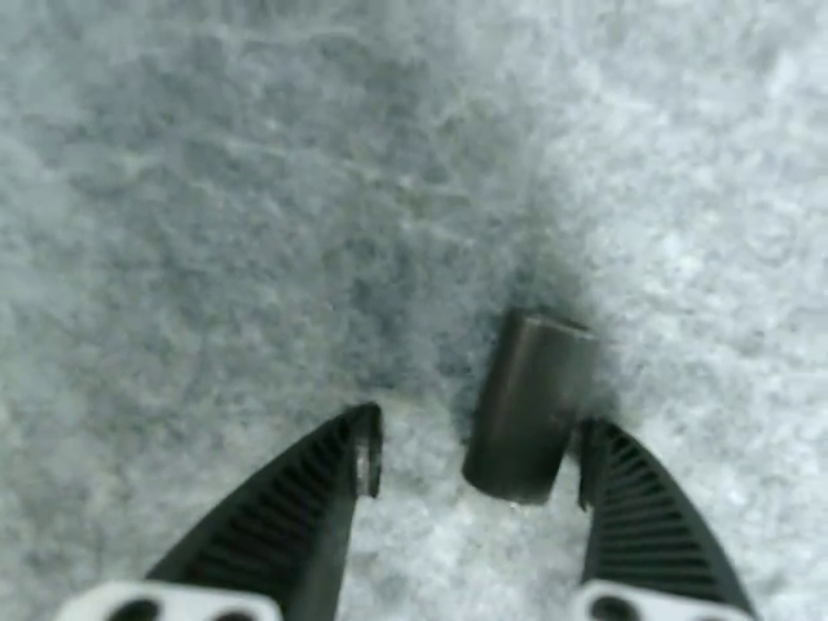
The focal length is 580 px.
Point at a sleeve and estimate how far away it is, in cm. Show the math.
Position in the image: (531, 409)
Edge pixels: (500, 497), (558, 319)
Size in the image = √((558 − 500)² + (497 − 319)²) = 187 px
Physical size ≈ 3.4 cm
Distance from the camera = focal length × physical size ÷ size in the image = 580 × 3.4 ÷ 187 = 10.5 cm
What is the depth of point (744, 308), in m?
0.105
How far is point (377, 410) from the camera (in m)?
0.109
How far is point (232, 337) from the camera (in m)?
0.106
